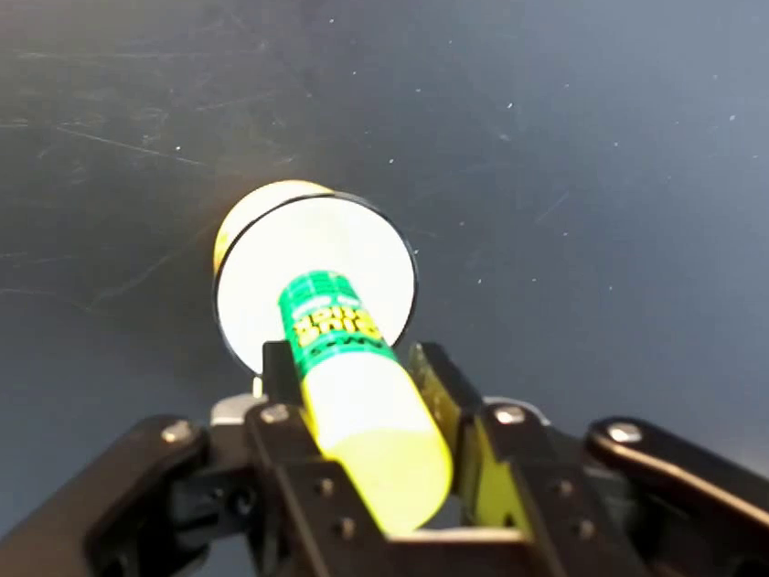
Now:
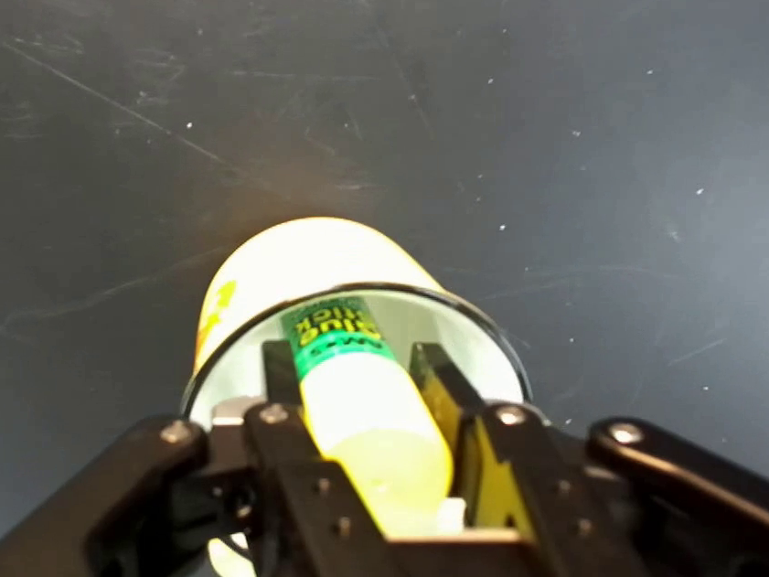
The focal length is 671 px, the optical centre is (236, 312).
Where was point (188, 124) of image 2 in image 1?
[177, 147]
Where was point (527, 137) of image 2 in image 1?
[387, 101]
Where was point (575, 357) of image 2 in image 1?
[468, 234]
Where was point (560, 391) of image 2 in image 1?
[467, 260]
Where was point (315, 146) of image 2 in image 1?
[258, 141]
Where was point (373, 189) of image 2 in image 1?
[302, 158]
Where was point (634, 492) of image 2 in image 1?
on the gripper
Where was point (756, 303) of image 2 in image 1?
[575, 167]
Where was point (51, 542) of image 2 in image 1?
on the gripper
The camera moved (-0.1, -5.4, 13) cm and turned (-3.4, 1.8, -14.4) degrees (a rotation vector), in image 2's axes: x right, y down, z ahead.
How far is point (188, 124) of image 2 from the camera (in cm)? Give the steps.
In image 1: (177, 147)
Lens distortion: small
With the camera's turn undone = (177, 147) rotated by (3.4, -1.8, 14.4) degrees = (204, 92)
Disparity in y = 92 − 124 = -32 px
Pixels from centre = 92 − 312 = -220 px
Depth = (focal length × move down − pixels from centre × move ahead) ÷ disparity = (671 × (-5.4) − (-220) × 13) ÷ (-32) = (-3623.4 − (-2860)) ÷ (-32) = -763.4 ÷ (-32) = 23.9 cm
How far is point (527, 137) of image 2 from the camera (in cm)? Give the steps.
In image 1: (387, 101)
Lens distortion: small
With the camera's turn undone = (387, 101) rotated by (3.4, -1.8, 14.4) degrees = (421, 101)
Disparity in x = 421 − 527 = -106 px
Pixels from centre = 421 − 236 = 185 px
Depth = (focal length × move right − pixels from centre × move ahead) ÷ disparity = (671 × (-0.1) − 185 × 13) ÷ (-106) = (-67.1 − 2405) ÷ (-106) = -2472.1 ÷ (-106) = 23.3 cm
